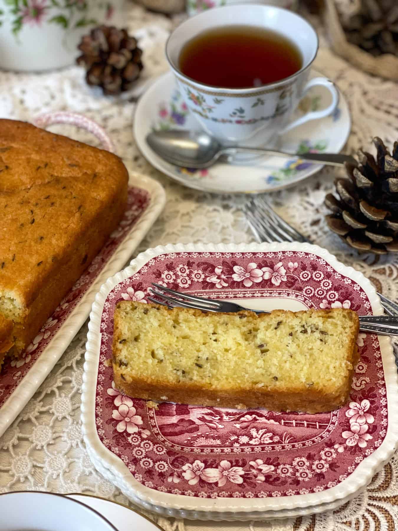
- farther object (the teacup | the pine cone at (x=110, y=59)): The pine cone
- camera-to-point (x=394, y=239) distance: 446 millimetres
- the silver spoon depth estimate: 502 millimetres
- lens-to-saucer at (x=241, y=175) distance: 498 millimetres
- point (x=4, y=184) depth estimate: 443 millimetres
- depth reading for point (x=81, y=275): 451 millimetres
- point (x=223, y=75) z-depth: 506 millimetres
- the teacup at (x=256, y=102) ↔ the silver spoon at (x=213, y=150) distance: 50 millimetres
